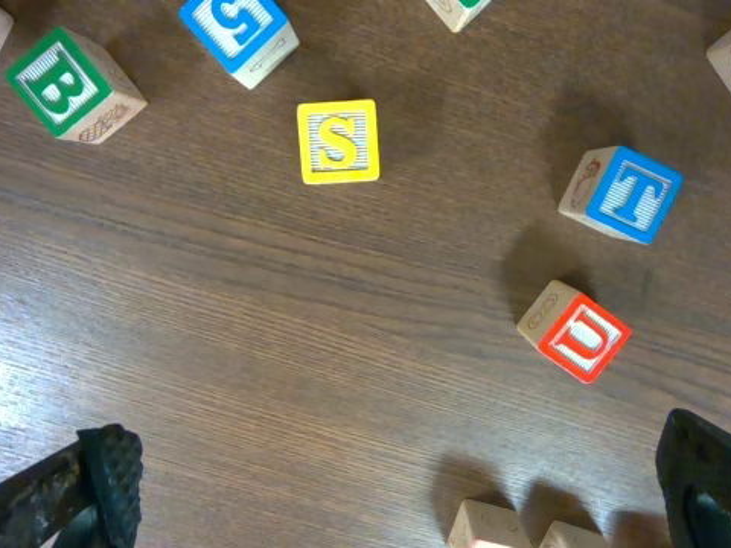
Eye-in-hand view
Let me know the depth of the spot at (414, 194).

About 224 millimeters from the camera.

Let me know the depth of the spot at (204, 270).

About 233 millimeters from the camera.

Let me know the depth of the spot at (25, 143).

About 225 millimeters from the camera.

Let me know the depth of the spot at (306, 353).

About 239 millimeters from the camera.

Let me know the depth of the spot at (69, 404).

About 246 millimeters from the camera.

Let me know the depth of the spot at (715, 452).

About 72 millimeters from the camera.

